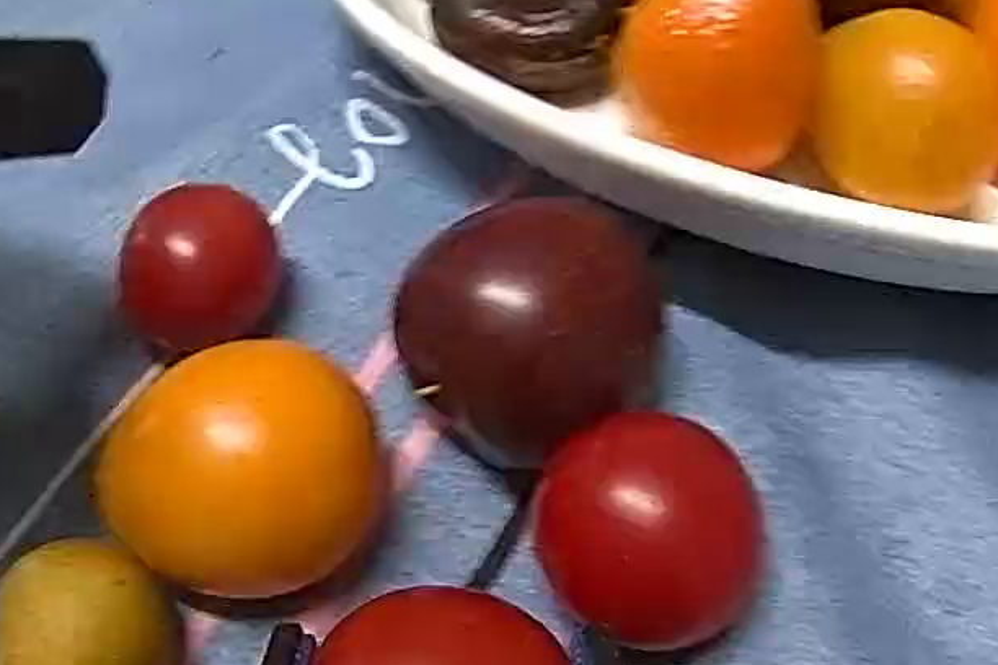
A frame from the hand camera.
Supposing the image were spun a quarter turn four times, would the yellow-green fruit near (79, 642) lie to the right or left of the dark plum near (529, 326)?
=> left
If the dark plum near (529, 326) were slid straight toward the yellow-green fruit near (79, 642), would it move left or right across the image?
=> left
